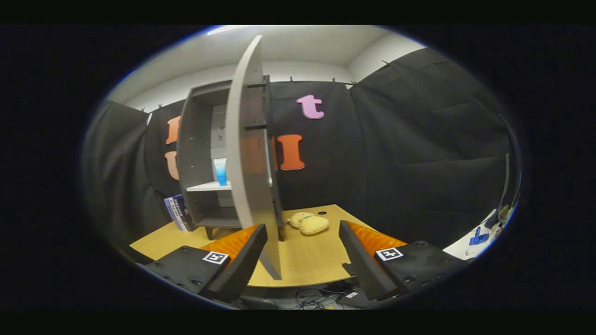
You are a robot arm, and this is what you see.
The grey cabinet at pixel <200, 153> closer than the wooden table at pixel <307, 260>?

No.

Could you work out the distance between point <291, 163> and point <173, 149>?

About 105.6 cm.

At what distance from the camera does the blue-and-white tube at pixel <220, 171> appear?

About 55.1 cm.

97 cm — is the yellow plush toy at pixel <309, 223> closer than that to the camera?

Yes.

